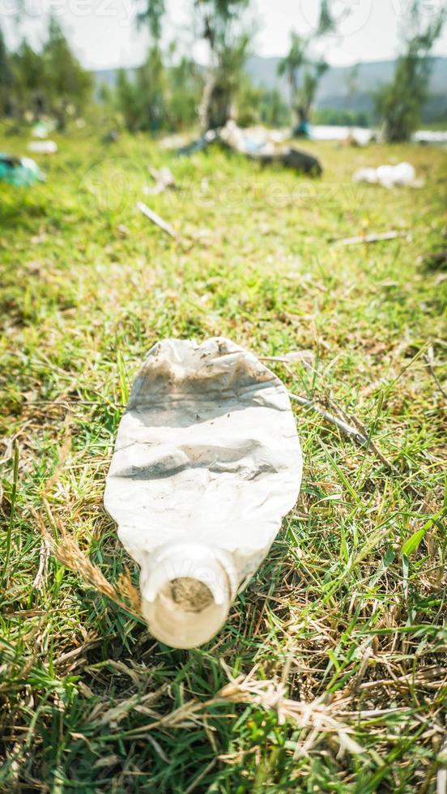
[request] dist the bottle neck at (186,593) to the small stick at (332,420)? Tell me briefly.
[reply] About 14 centimetres.
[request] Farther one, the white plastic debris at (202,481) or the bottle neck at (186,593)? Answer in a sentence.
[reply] The white plastic debris is deeper.
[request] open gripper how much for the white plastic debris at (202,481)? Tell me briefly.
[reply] 9 centimetres
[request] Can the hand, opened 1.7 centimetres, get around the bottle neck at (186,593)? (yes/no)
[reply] no
